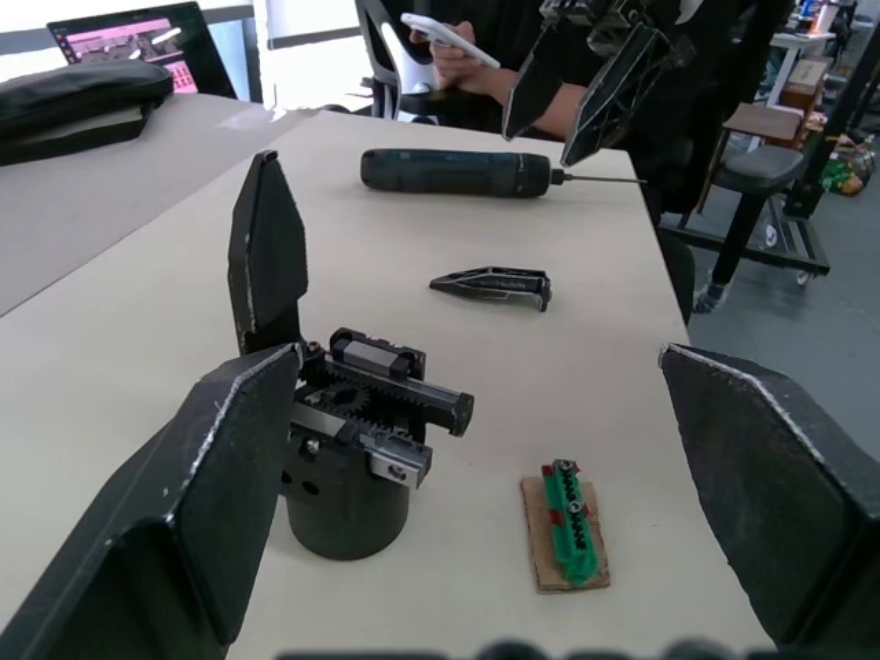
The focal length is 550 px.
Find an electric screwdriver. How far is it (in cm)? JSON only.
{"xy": [404, 171], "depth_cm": 47.2}
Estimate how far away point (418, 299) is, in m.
0.345
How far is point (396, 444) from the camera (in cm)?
16.4
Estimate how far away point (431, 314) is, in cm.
33.4
